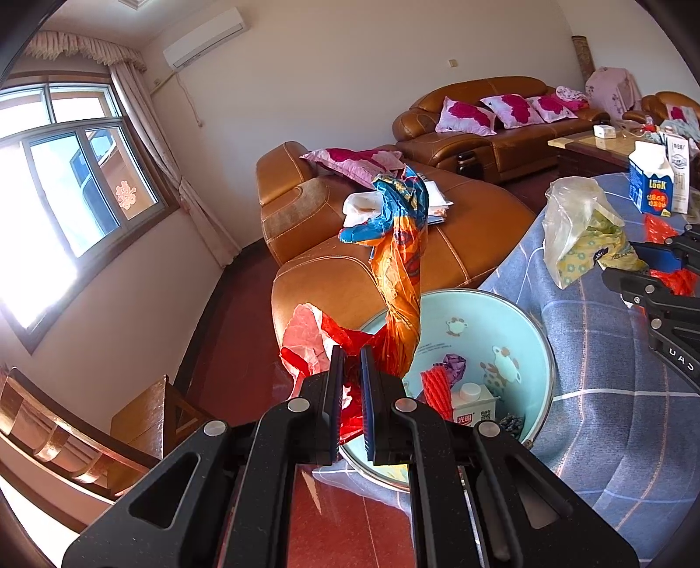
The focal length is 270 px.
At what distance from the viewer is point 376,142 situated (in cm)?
230.6

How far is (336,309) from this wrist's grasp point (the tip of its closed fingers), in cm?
67.8

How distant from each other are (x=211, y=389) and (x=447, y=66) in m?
3.385

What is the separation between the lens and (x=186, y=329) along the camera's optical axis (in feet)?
5.216

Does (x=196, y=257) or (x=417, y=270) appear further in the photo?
(x=196, y=257)

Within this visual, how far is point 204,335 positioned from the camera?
1738 mm

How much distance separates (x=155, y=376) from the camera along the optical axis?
1.149 metres

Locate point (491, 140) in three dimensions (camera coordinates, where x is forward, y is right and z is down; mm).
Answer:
(1526, 1000, -1044)

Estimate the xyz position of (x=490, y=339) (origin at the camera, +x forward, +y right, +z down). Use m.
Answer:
(0.296, 0.171, 0.065)

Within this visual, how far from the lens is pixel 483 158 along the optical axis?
5.128 ft

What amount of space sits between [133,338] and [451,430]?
1.605m

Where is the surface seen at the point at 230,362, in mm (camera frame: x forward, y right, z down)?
(1439, -705, 444)

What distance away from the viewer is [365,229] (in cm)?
13.0

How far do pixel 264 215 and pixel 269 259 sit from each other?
125.6cm

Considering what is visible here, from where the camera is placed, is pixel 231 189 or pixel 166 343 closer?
pixel 166 343

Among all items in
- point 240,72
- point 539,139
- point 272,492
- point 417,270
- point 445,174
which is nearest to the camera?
point 272,492

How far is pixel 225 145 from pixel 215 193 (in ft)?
1.584

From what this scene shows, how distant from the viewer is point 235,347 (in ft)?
5.063

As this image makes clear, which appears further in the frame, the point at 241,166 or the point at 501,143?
the point at 241,166

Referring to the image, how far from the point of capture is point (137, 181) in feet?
5.429

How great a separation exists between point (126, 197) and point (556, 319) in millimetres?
2473

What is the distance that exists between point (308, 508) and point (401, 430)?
0.874 metres

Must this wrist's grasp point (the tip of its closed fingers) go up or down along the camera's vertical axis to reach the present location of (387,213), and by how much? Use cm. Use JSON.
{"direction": "up", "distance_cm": 7.0}

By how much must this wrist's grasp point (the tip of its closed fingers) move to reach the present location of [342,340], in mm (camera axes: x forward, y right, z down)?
(-6, -4, -10)

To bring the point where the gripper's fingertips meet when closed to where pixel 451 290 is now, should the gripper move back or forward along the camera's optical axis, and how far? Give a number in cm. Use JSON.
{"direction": "forward", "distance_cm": 17.0}

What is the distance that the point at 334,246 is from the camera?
1026 mm

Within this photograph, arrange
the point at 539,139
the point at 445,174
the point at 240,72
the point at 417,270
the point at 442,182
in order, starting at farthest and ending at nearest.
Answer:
the point at 240,72 > the point at 539,139 > the point at 445,174 > the point at 442,182 > the point at 417,270
